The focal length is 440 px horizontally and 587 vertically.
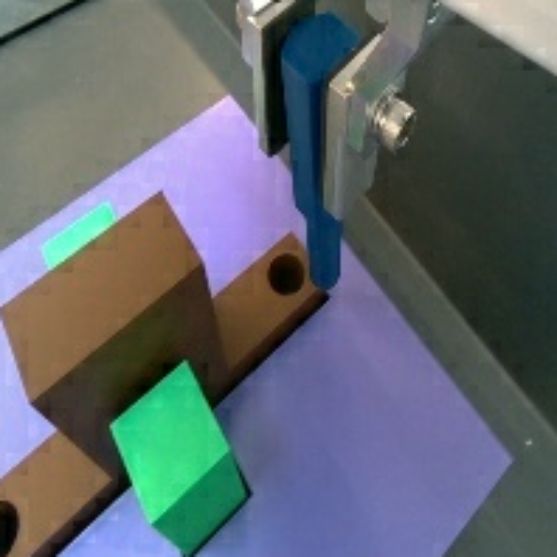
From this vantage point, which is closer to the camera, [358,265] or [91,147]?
[358,265]

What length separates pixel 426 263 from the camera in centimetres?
29.5

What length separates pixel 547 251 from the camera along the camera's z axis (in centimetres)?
22.9

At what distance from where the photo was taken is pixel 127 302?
0.467 ft

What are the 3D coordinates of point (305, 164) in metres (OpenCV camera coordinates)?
(0.009, -0.029, 0.145)

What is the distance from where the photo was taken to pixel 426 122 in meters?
0.267

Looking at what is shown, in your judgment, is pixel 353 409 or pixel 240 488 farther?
pixel 353 409

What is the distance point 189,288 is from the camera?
15.1 centimetres

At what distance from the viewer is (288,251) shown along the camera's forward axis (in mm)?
231

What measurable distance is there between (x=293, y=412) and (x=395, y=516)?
0.055 m

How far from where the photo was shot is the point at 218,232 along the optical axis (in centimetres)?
25.0

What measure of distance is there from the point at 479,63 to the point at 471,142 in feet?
0.109

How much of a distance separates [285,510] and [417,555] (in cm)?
5.6

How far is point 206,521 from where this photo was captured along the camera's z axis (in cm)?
17.7

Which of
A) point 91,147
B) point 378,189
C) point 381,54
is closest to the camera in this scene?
point 381,54

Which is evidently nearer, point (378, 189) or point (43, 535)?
point (43, 535)

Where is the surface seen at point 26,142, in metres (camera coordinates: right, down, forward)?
(-0.205, -0.084, 0.357)

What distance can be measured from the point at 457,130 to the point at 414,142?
0.099 ft

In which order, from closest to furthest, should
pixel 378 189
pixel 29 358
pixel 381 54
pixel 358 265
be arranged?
pixel 381 54
pixel 29 358
pixel 358 265
pixel 378 189

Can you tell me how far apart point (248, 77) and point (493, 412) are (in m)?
0.274

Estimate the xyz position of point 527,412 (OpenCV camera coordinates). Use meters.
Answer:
(0.148, 0.060, 0.258)

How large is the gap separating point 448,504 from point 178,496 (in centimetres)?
11.7

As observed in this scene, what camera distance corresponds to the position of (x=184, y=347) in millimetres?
168
